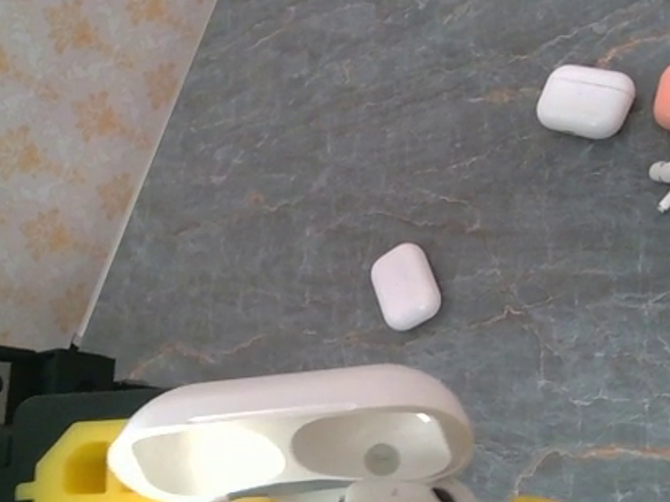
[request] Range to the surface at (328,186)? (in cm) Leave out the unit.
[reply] 53.8
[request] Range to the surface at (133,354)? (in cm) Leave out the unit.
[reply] 63.0
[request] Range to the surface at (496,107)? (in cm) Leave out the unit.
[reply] 46.1
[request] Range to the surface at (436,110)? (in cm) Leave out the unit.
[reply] 49.4
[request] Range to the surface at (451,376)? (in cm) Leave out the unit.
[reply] 41.9
